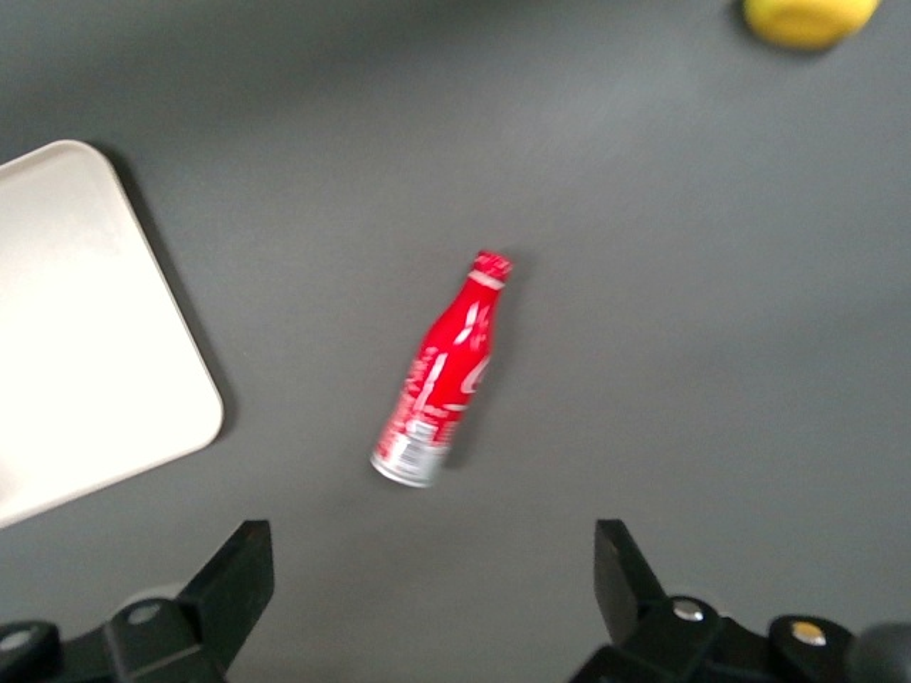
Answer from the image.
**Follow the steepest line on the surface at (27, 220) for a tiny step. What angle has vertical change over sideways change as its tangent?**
0°

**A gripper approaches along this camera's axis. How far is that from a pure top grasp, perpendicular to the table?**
8°

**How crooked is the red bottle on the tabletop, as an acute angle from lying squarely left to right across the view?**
66°

